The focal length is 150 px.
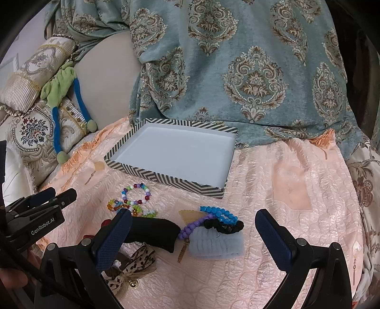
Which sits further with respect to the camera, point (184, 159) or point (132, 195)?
point (184, 159)

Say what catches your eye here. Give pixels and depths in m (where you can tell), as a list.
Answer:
- purple bead bracelet [192,228]
- leopard-print bow [133,268]: 0.175 m
- multicoloured bead bracelet [136,196]
- black band [154,231]
- grey-blue band [217,245]
- black scrunchie [224,226]: 0.194 m

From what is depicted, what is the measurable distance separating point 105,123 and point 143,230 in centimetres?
71.4

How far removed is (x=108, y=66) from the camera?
479 mm

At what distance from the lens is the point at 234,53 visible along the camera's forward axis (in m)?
0.35

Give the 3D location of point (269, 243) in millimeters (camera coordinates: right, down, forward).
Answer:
(51, 49, 76)

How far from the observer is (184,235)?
0.736 ft

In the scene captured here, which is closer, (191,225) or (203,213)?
(191,225)

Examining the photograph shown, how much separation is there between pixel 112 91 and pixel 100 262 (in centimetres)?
73.6

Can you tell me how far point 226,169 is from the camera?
0.34 meters

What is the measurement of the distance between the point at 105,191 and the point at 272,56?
0.63 meters

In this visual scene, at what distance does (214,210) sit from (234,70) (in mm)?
422

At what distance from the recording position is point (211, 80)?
415 millimetres

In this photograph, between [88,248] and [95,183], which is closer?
[88,248]

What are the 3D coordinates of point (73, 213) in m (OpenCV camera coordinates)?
(-0.279, 0.106, 0.249)

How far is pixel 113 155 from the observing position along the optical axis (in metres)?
0.39

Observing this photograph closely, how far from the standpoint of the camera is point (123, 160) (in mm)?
395

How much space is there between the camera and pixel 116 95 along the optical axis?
56.9 cm
